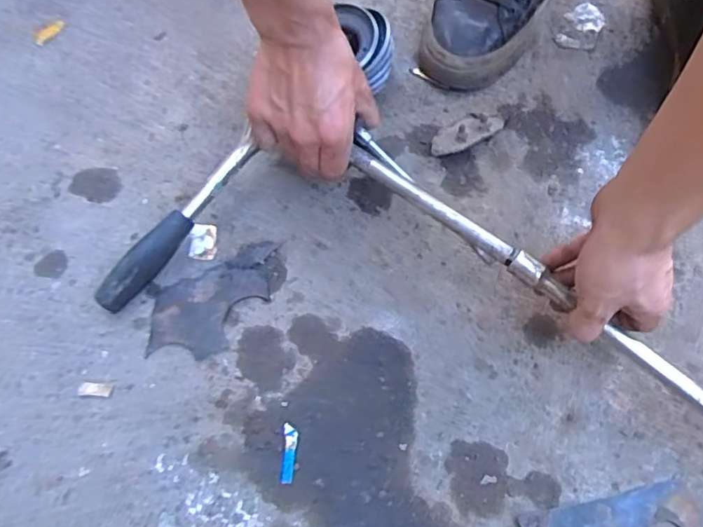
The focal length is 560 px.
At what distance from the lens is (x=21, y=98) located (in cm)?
65.3

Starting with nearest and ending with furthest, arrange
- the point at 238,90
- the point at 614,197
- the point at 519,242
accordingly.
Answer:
the point at 614,197 → the point at 519,242 → the point at 238,90

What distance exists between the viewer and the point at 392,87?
0.58 metres

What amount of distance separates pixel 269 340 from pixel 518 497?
0.24m

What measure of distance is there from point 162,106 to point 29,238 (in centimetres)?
17.7

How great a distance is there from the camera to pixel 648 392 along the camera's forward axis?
1.394 feet

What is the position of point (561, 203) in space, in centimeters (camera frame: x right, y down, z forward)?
(19.8, -5.7, 50.3)

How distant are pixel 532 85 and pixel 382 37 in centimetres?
16.1

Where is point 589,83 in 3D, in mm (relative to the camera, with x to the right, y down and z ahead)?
(250, -189, 554)

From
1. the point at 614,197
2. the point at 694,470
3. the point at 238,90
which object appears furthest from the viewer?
the point at 238,90

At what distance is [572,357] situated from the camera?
44.3 centimetres

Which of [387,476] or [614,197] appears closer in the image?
[614,197]

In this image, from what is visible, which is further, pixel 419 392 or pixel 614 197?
pixel 419 392

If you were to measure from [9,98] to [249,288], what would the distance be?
13.86 inches

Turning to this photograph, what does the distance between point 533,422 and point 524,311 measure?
0.10m

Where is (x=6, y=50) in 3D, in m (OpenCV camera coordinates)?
(-0.364, -0.231, 0.685)

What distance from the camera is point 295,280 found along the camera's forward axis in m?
0.52

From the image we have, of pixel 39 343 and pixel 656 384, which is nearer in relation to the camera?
pixel 656 384

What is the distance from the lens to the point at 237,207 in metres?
0.55

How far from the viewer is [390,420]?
44.9cm

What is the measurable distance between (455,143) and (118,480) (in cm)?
40.1

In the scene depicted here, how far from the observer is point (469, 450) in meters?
0.43

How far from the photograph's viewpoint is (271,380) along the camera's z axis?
18.79 inches
